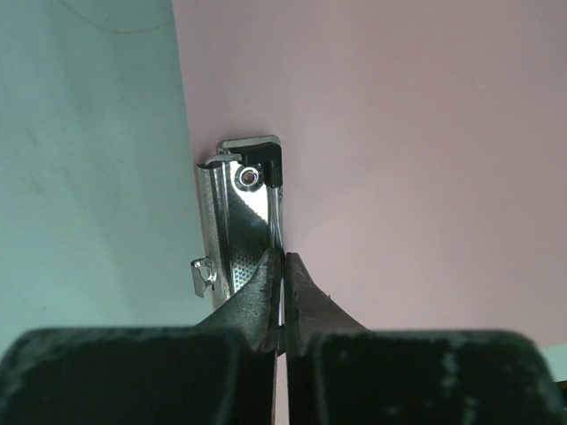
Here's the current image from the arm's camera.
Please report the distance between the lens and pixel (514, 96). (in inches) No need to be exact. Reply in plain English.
From the viewpoint of this photo, pixel (514, 96) is 8 inches away.
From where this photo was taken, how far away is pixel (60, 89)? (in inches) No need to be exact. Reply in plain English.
The camera is separated from pixel (60, 89) by 8 inches.
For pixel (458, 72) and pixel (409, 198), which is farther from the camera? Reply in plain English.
Depth comparison of pixel (458, 72) and pixel (409, 198): the farther is pixel (409, 198).
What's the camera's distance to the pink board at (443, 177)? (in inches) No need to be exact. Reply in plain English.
Relative to the camera, the pink board at (443, 177) sits at a depth of 8 inches.
